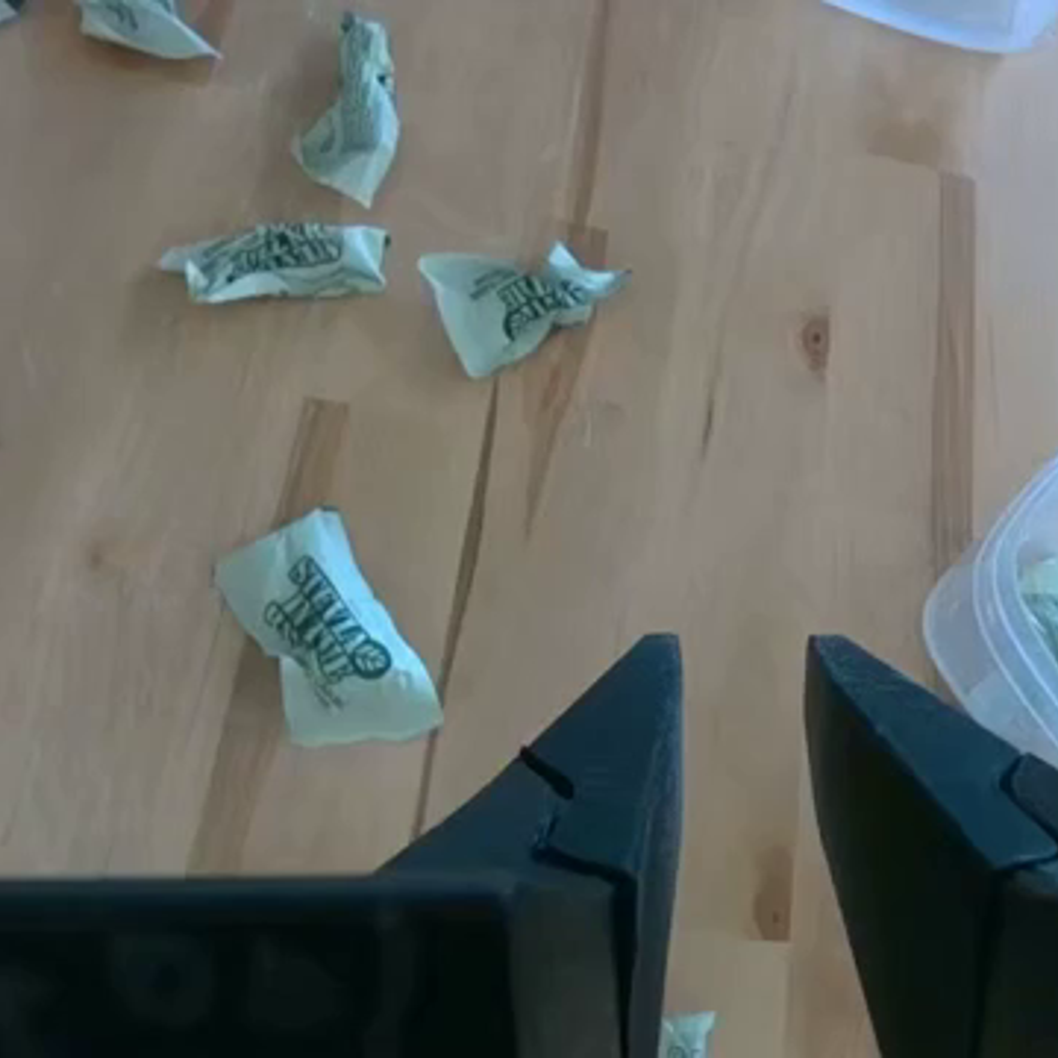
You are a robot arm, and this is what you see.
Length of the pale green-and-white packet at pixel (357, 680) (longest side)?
5.1 centimeters

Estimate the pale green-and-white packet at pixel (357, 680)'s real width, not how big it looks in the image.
2.4 centimeters

